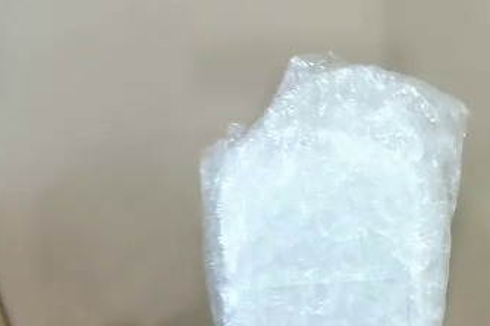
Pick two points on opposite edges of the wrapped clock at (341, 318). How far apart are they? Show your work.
Actual size ≈ 5.5 cm
Endpoints: (213, 312), (442, 323)
Size in the image = √((442 − 213)² + (323 − 312)²) = 229 px
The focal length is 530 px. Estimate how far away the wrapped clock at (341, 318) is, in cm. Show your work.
Depth = focal length × actual size / size in the image = 530 × 5.5 / 229 = 12.7 cm
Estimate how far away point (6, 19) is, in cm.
18.5
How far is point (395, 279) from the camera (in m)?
0.120
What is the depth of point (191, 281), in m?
0.200
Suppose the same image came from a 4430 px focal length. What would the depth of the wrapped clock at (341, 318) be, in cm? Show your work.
Depth = focal length × actual size / size in the image = 4430 × 5.5 / 229 = 106.4 cm
